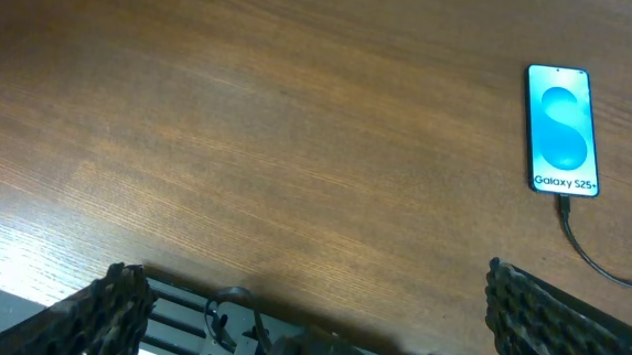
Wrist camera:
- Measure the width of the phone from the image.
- around 7.8 centimetres
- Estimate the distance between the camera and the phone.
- around 42.0 centimetres
